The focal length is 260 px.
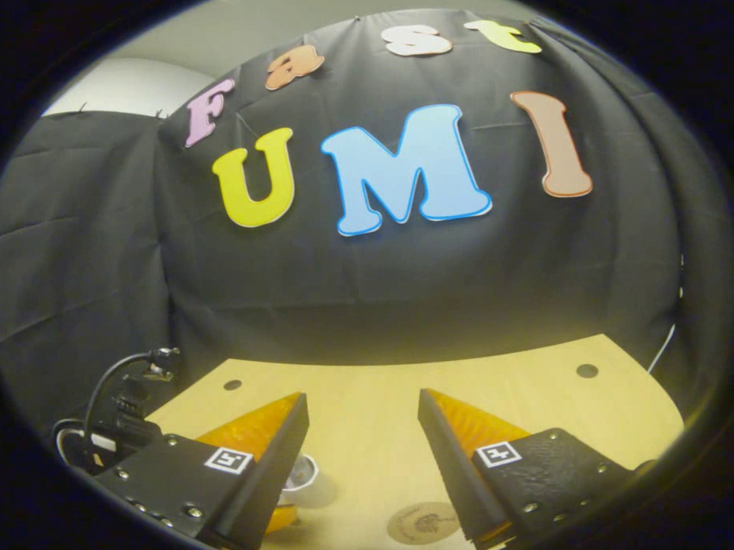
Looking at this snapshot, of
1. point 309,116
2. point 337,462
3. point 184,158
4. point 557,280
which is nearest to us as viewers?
point 337,462

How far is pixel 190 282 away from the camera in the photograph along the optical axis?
876 millimetres

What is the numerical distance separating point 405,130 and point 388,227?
0.869 feet

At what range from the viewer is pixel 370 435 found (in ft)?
1.243

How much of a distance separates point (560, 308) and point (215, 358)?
1.212 metres

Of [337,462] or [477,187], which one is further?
[477,187]

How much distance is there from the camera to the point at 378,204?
1.950ft

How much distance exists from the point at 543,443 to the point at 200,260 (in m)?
1.050

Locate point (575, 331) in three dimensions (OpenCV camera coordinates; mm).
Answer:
(511, 132, 473)

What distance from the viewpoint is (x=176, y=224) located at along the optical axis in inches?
32.90

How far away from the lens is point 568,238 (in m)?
0.426

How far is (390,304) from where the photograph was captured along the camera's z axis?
2.073 ft

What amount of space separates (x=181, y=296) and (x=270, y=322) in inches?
19.31

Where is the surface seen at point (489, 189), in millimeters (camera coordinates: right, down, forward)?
(244, -199, 460)

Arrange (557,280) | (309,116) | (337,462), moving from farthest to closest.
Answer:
(309,116)
(557,280)
(337,462)

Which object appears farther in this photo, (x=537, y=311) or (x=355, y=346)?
(x=355, y=346)

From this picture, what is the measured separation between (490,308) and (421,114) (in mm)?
511

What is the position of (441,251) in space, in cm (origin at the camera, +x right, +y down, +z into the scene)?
(16.1, -6.0, 54.7)

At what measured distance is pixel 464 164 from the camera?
46.8 centimetres

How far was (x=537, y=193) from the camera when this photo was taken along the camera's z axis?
422mm

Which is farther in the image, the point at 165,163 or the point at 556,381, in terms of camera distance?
the point at 165,163

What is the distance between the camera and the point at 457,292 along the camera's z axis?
1.817ft

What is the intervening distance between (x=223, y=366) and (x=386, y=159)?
2.879 feet
